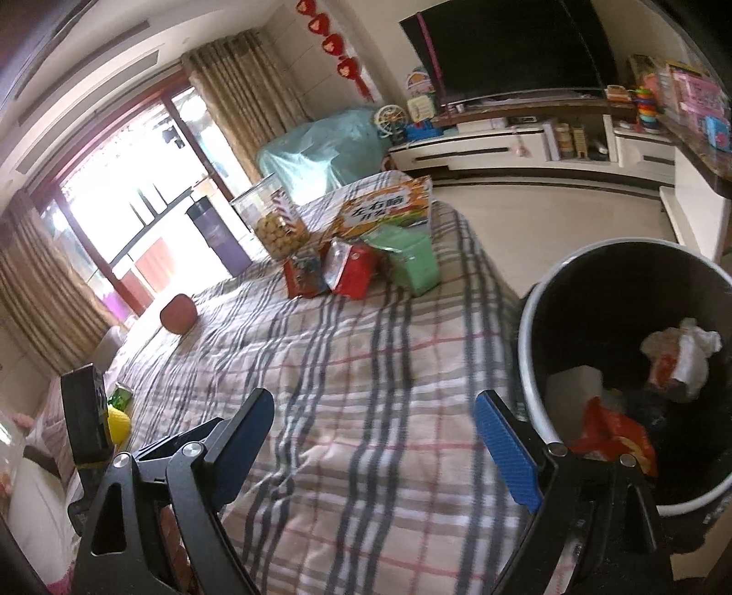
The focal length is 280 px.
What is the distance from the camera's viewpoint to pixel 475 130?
52.25 inches

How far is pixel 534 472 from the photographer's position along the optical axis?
61mm

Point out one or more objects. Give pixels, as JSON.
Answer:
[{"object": "red wrapper", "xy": [618, 440]}]

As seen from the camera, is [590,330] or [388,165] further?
[388,165]

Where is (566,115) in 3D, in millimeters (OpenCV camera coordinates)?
(1060, -1083, 959)

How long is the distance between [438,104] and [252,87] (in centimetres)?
178.8

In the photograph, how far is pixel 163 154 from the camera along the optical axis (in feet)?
7.810

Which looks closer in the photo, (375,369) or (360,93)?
(375,369)

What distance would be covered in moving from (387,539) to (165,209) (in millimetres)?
4215

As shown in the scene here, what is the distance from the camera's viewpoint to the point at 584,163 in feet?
3.205

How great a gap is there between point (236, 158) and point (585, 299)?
2.705 metres

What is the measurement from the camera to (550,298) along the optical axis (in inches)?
6.47

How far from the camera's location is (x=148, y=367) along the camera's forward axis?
0.484 m

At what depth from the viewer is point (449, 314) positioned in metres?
0.209

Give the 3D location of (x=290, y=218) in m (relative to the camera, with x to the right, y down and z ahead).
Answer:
(-0.147, -0.173, 0.474)

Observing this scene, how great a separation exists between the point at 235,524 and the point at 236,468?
15.9 centimetres

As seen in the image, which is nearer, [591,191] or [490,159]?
[591,191]

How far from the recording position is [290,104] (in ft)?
7.089
